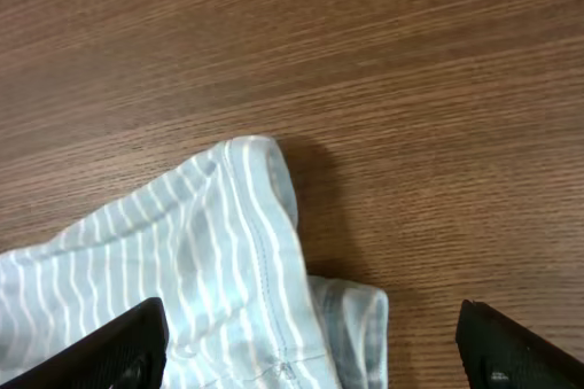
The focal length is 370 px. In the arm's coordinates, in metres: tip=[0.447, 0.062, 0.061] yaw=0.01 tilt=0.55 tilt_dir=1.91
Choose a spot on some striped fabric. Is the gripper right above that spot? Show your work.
Striped fabric: at (191, 243)
Where the gripper would land: (352, 275)
Gap right in the image ≈ -0.074 m
Gap up in the image ≈ 0.013 m
Image right, in the arm's axes = (cos(yaw), sin(yaw)) = (cos(0.01), sin(0.01)) = (1.000, 0.010)
Image up, in the arm's axes = (-sin(yaw), cos(yaw)) = (-0.010, 1.000)
Move = gap right · image right + gap up · image up = -0.074 · (1.000, 0.010) + 0.013 · (-0.010, 1.000) = (-0.074, 0.012) m
Target = tip + move = (0.447, 0.062) + (-0.074, 0.012) = (0.373, 0.074) m
Length of the move = √((-0.074)² + 0.012²) = 0.075 m
Lined up (within 0.02 m)? 0.075 ≥ 0.02, so no
